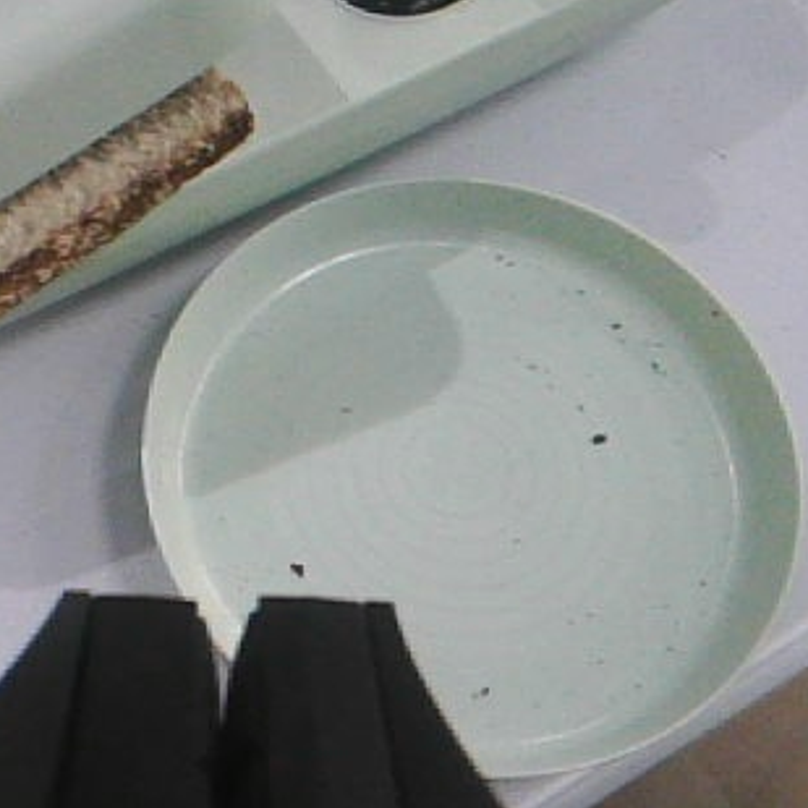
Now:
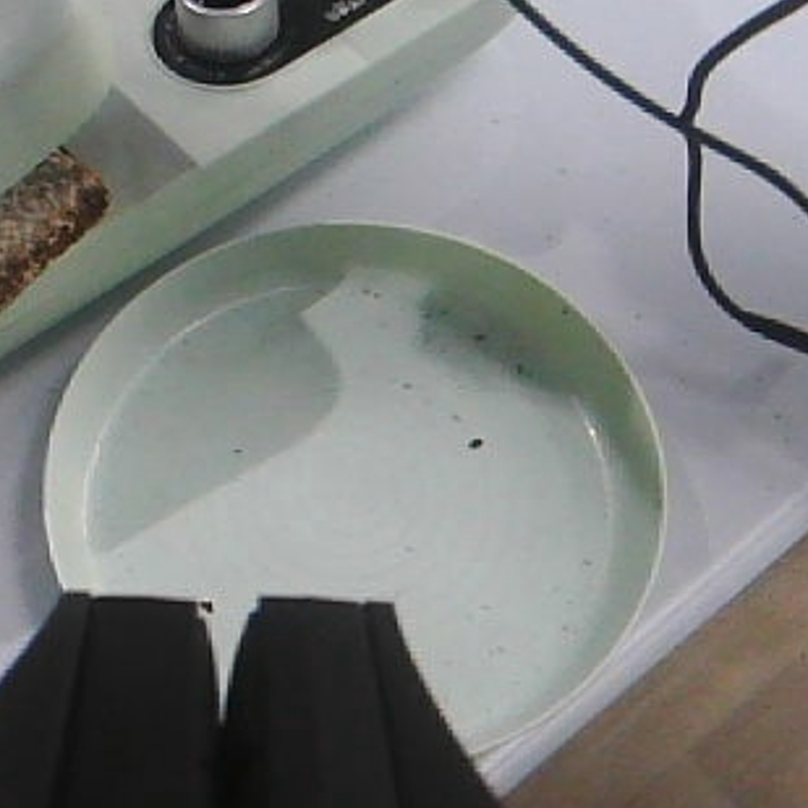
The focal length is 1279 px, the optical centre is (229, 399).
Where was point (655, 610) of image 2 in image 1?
[768, 642]
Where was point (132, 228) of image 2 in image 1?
[270, 157]
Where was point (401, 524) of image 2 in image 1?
[510, 512]
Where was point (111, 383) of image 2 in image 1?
[222, 318]
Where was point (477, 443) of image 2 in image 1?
[600, 438]
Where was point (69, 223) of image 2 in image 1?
[209, 146]
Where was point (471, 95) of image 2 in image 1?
[637, 61]
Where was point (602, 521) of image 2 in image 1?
[725, 541]
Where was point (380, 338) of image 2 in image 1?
[510, 311]
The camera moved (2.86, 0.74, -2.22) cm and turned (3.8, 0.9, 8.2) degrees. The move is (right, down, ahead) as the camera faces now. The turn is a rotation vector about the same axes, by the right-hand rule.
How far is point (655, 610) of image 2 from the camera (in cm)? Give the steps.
Same point in image 1: (768, 642)
Lens distortion: small
With the camera's turn undone = (768, 642) rotated by (-3.8, -0.9, -8.2) degrees = (787, 650)
Parallax in x = 787 - 655 = 132 px
Pixels from centre = 787 - 229 = 558 px
Depth = (focal length * move right - pixels from centre * move ahead) / parallax = (1279 * 2.86 - 558 * (-2.22)) / 132 = (3657.94 - (-1238.76)) / 132 = 4896.7 / 132 = 37.1 cm
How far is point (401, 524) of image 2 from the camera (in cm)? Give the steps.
Same point in image 1: (510, 512)
Lens distortion: small
With the camera's turn undone = (510, 512) rotated by (-3.8, -0.9, -8.2) degrees = (510, 557)
Parallax in x = 510 - 401 = 109 px
Pixels from centre = 510 - 229 = 281 px
Depth = (focal length * move right - pixels from centre * move ahead) / parallax = (1279 * 2.86 - 281 * (-2.22)) / 109 = (3657.94 - (-623.82)) / 109 = 4281.76 / 109 = 39.3 cm
